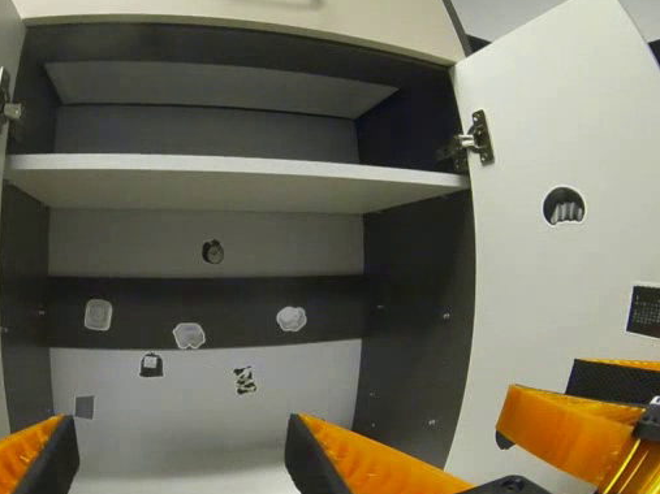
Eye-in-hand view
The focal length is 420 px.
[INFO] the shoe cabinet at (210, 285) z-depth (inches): 23
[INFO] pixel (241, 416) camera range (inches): 23
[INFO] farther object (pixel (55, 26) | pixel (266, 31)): pixel (266, 31)
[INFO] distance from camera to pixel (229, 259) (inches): 23
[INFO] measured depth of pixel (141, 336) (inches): 21
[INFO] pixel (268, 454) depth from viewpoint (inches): 23
